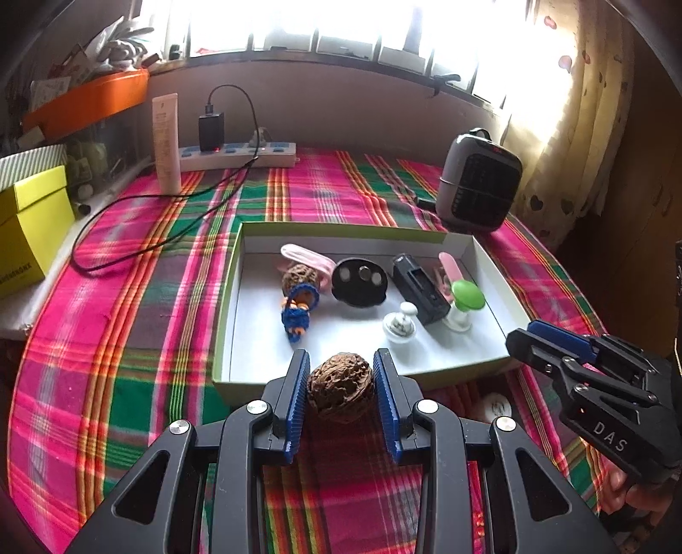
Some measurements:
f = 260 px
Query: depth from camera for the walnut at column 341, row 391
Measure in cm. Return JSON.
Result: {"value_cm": 9.6}
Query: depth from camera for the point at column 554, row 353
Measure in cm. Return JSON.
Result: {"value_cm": 11.1}
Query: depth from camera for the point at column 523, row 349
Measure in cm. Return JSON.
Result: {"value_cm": 13.1}
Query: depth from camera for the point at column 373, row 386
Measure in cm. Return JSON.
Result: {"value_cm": 10.5}
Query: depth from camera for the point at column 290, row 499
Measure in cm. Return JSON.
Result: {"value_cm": 10.9}
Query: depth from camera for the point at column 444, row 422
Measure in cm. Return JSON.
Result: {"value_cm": 6.9}
